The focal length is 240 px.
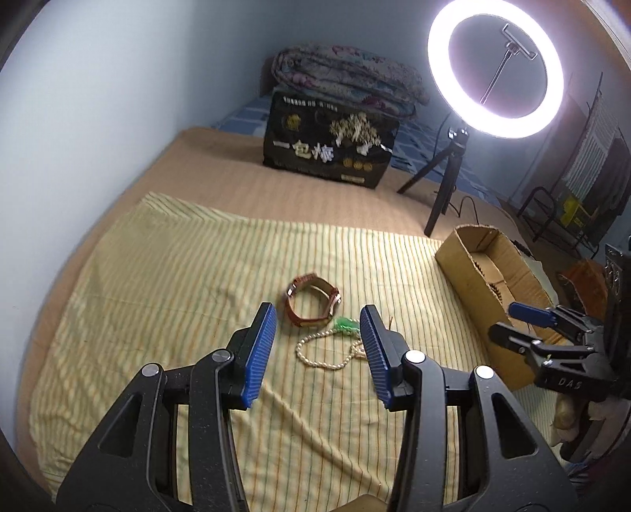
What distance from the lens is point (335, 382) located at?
0.675ft

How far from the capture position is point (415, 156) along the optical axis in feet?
2.53

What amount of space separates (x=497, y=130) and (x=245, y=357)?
0.47 m

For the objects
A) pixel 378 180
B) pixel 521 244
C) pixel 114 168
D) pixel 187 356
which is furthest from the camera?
pixel 521 244

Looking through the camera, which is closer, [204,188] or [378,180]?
[204,188]

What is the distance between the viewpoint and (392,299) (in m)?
0.29

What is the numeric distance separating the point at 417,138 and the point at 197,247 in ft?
3.51

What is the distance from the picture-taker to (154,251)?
249mm

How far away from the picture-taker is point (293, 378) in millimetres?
201

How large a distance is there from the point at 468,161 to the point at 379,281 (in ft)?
6.24

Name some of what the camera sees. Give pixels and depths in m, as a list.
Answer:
- brown-strapped watch [312,301]: 0.264 m
- black tripod [451,172]: 0.372 m
- striped yellow cloth [158,283]: 0.226 m
- black printed bag [329,149]: 0.421 m
- cardboard box [473,275]: 0.276 m
- green pendant [346,325]: 0.249 m

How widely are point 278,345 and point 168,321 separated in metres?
0.11

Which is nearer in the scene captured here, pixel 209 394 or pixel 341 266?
pixel 209 394

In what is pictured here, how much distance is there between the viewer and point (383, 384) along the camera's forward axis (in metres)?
0.07

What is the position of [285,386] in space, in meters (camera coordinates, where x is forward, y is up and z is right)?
(0.194, -0.124, -0.028)

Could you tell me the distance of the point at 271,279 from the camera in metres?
0.27

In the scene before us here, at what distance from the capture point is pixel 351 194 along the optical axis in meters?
0.44

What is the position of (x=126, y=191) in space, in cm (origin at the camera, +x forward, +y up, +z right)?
(31.2, 9.8, -32.1)
